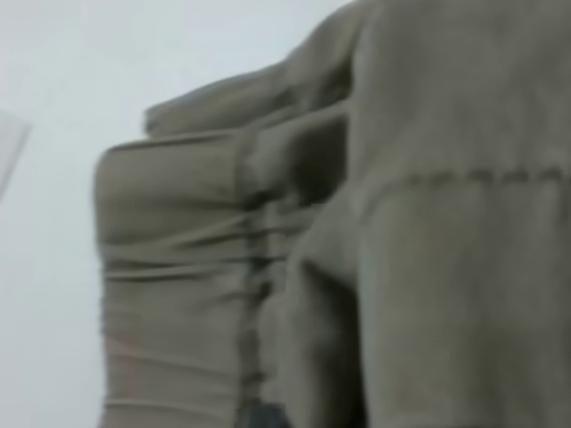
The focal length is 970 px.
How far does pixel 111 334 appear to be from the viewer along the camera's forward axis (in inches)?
9.09

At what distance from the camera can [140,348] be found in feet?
0.746

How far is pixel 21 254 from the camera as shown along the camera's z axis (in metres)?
0.294

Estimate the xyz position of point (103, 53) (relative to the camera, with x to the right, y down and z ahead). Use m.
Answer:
(-0.053, -0.047, 0.287)

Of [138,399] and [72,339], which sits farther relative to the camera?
[72,339]

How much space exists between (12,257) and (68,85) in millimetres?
54

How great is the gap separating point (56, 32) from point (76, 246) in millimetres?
65

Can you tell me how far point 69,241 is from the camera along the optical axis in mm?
286

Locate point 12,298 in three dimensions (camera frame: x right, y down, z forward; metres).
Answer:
(-0.082, 0.025, 0.292)

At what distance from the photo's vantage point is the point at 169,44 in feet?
0.901

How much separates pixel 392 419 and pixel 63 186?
0.185 metres

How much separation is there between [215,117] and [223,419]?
0.070 metres

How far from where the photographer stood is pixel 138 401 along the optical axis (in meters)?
0.227

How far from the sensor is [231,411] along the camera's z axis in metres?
0.215

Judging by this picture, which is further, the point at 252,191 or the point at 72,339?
the point at 72,339

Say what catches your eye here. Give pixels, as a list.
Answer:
- khaki jeans [541, 214]

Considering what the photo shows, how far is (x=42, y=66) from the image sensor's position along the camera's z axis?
0.976ft

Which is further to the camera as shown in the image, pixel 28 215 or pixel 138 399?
pixel 28 215
